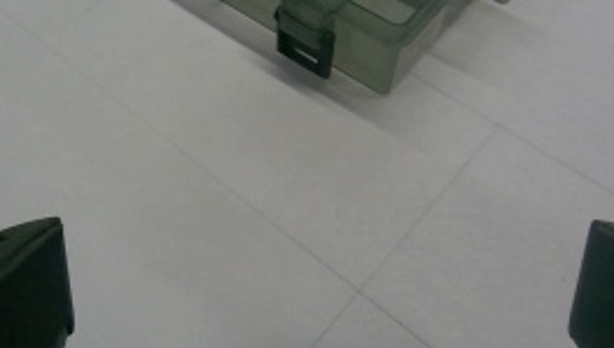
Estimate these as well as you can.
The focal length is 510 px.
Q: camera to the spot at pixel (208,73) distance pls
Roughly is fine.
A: roughly 23 cm
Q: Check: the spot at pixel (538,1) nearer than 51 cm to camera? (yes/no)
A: yes
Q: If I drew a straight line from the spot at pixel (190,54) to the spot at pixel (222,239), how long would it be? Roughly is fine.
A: roughly 9 cm
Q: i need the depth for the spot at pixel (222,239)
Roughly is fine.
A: roughly 19 cm
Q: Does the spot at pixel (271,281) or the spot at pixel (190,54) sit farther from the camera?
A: the spot at pixel (190,54)
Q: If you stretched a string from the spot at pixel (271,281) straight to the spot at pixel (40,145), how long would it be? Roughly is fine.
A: roughly 12 cm
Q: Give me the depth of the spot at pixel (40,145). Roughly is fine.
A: roughly 21 cm
